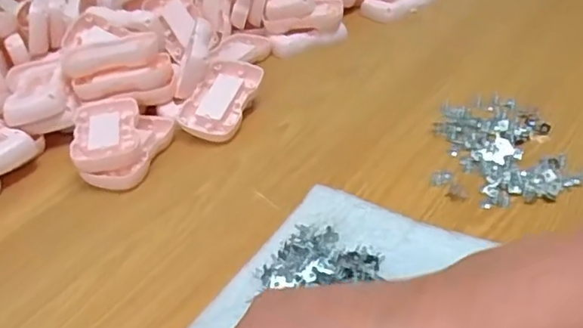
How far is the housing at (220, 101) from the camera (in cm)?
54.3
